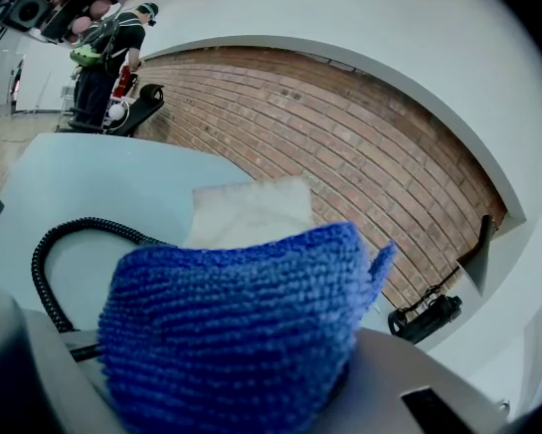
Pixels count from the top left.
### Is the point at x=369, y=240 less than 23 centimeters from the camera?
no

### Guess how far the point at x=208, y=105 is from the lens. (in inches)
~32.5 inches

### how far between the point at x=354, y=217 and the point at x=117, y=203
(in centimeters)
~69.4 centimeters

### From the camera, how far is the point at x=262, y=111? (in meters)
~0.682 meters

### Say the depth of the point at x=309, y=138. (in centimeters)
~60.6 centimeters

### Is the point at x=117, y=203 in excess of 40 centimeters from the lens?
no

